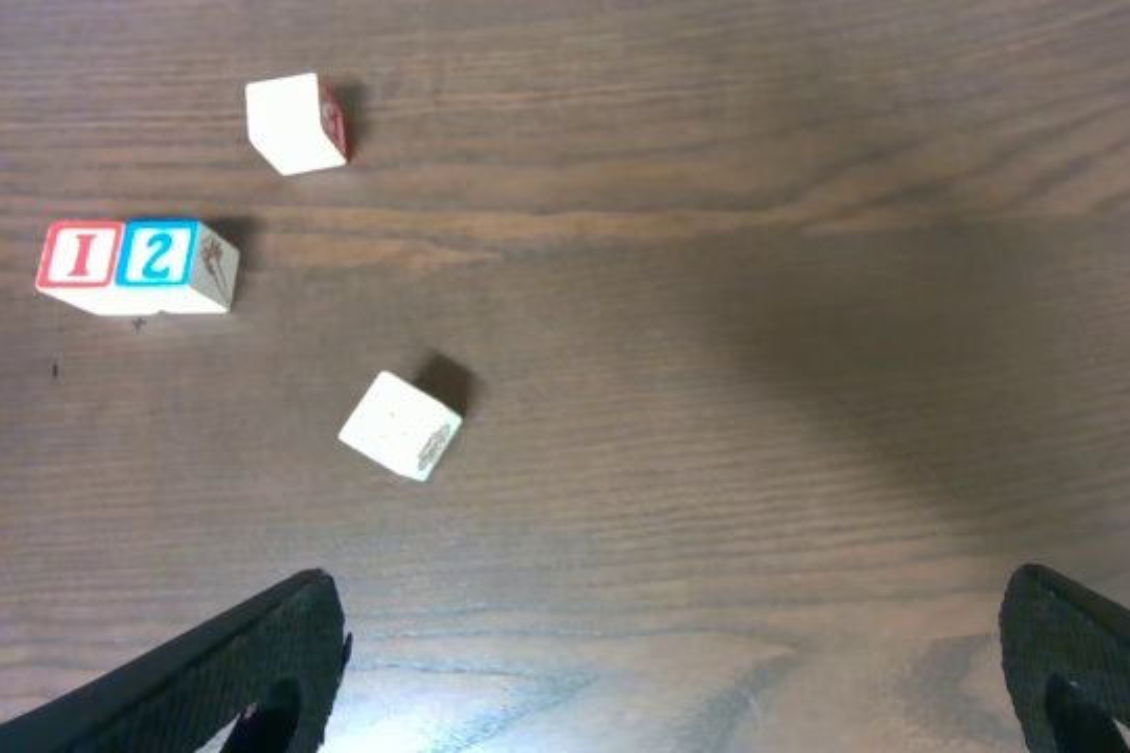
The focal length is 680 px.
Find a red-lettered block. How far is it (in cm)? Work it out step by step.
Pixel: (84, 241)
Opposite edges: (95, 220), (95, 312)
Size in the image = 312 - 220 = 92 px
Physical size ≈ 4.0 cm
Distance from the camera = focal length · physical size / size in the image = 680 · 4.0 / 92 = 29.6 cm
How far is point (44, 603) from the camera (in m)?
0.267
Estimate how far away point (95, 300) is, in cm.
28.1
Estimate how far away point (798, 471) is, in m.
0.286
